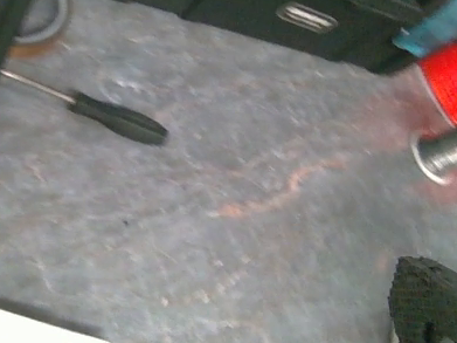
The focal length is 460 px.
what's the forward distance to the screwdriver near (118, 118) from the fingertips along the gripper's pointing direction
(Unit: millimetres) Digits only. 244
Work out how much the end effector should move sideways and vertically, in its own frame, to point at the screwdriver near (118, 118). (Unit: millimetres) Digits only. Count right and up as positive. [-46, -59]
